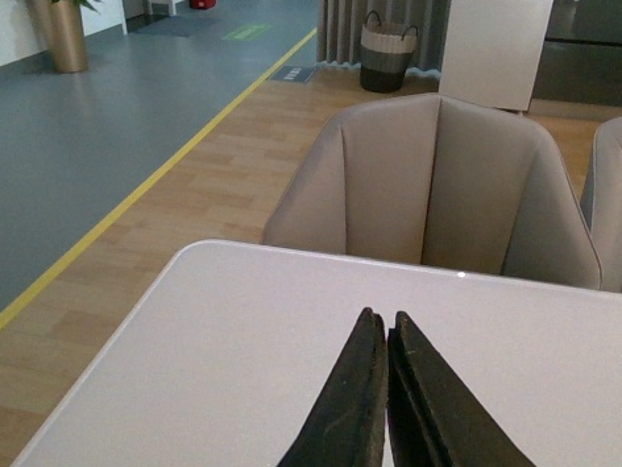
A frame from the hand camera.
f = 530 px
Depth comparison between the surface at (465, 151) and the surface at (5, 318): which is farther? The surface at (5, 318).
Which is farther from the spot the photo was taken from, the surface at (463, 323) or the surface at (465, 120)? The surface at (465, 120).
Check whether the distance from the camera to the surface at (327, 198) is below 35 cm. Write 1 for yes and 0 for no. 0
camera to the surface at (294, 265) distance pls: Approx. 72.8 cm.
